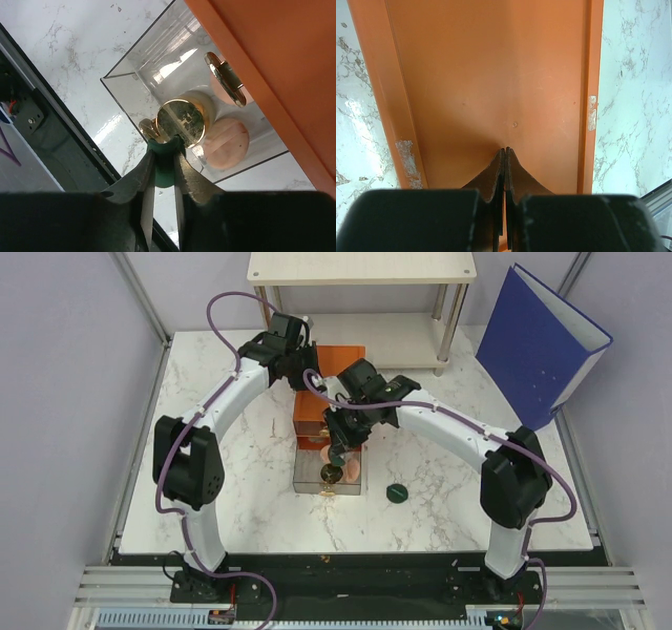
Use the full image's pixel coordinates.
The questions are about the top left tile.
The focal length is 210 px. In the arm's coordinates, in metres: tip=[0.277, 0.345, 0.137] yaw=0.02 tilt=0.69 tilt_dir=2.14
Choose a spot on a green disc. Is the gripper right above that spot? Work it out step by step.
Green disc: at (166, 169)
Going straight down, the gripper lands at: (164, 155)
Offset right in the picture ≈ 0.005 m
Offset up in the picture ≈ -0.006 m
Picture right, in the arm's axes = (cos(yaw), sin(yaw)) = (cos(0.02), sin(0.02)) = (1.000, 0.020)
Picture up, in the arm's axes = (-sin(yaw), cos(yaw)) = (-0.020, 1.000)
Move = offset right × picture right + offset up × picture up = 0.005 × (1.000, 0.020) + (-0.006) × (-0.020, 1.000) = (0.005, -0.006) m
Goal = tip + move = (0.277, 0.345) + (0.005, -0.006) = (0.282, 0.339) m
Distance to move = √(0.005² + (-0.006)²) = 0.008 m
Lined up (within 0.02 m)? 0.008 < 0.02, so yes
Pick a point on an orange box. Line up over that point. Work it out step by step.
Orange box: at (273, 58)
Going straight down, the gripper lands at: (164, 155)
Offset right in the picture ≈ 0.060 m
Offset up in the picture ≈ 0.066 m
Picture right, in the arm's axes = (cos(yaw), sin(yaw)) = (cos(0.02), sin(0.02)) = (1.000, 0.020)
Picture up, in the arm's axes = (-sin(yaw), cos(yaw)) = (-0.020, 1.000)
Move = offset right × picture right + offset up × picture up = 0.060 × (1.000, 0.020) + 0.066 × (-0.020, 1.000) = (0.059, 0.067) m
Goal = tip + move = (0.277, 0.345) + (0.059, 0.067) = (0.336, 0.412) m
Distance to move = √(0.059² + 0.067²) = 0.089 m
Lined up already (within 0.02 m)? 0.089 ≥ 0.02, so no
